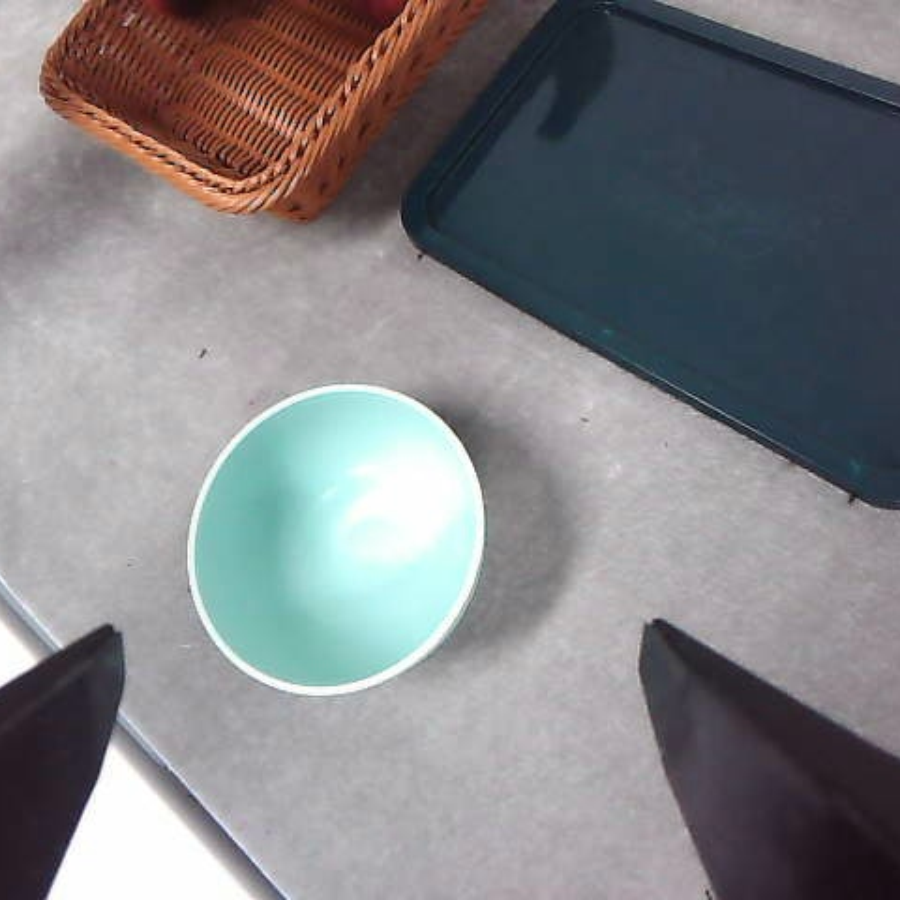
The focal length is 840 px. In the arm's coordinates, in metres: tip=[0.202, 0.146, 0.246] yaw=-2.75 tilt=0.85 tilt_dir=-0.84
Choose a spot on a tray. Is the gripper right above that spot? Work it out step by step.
Tray: at (707, 225)
Where the gripper would land: (589, 761)
Offset right in the picture ≈ 0.069 m
Offset up in the picture ≈ 0.215 m
Picture right, in the arm's axes = (cos(yaw), sin(yaw)) = (cos(-2.75), sin(-2.75)) = (-0.924, -0.382)
Picture up, in the arm's axes = (-sin(yaw), cos(yaw)) = (0.382, -0.924)
Move = offset right × picture right + offset up × picture up = 0.069 × (-0.924, -0.382) + 0.215 × (0.382, -0.924) = (0.018, -0.225) m
New position = tip + move = (0.202, 0.146) + (0.018, -0.225) = (0.220, -0.079) m
Distance to move = √(0.018² + (-0.225)²) = 0.226 m
Lined up (within 0.02 m)? 0.226 ≥ 0.02, so no
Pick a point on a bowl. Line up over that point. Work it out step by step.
Bowl: at (334, 537)
Where the gripper would land: (589, 761)
Offset right in the picture ≈ -0.101 m
Offset up in the picture ≈ 0.093 m
Picture right, in the arm's axes = (cos(yaw), sin(yaw)) = (cos(-2.75), sin(-2.75)) = (-0.924, -0.382)
Picture up, in the arm's axes = (-sin(yaw), cos(yaw)) = (0.382, -0.924)
Move = offset right × picture right + offset up × picture up = -0.101 × (-0.924, -0.382) + 0.093 × (0.382, -0.924) = (0.129, -0.047) m
New position = tip + move = (0.202, 0.146) + (0.129, -0.047) = (0.331, 0.099) m
Distance to move = √(0.129² + (-0.047)²) = 0.137 m
Lined up before moving (within 0.02 m)? 0.137 ≥ 0.02, so no
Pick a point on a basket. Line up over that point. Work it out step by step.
Basket: at (248, 92)
Where the gripper would land: (589, 761)
Offset right in the picture ≈ -0.153 m
Offset up in the picture ≈ 0.349 m
Picture right, in the arm's axes = (cos(yaw), sin(yaw)) = (cos(-2.75), sin(-2.75)) = (-0.924, -0.382)
Picture up, in the arm's axes = (-sin(yaw), cos(yaw)) = (0.382, -0.924)
Move = offset right × picture right + offset up × picture up = -0.153 × (-0.924, -0.382) + 0.349 × (0.382, -0.924) = (0.275, -0.264) m
New position = tip + move = (0.202, 0.146) + (0.275, -0.264) = (0.477, -0.118) m
Distance to move = √(0.275² + (-0.264)²) = 0.381 m
Lined up before moving (within 0.02 m)? 0.381 ≥ 0.02, so no
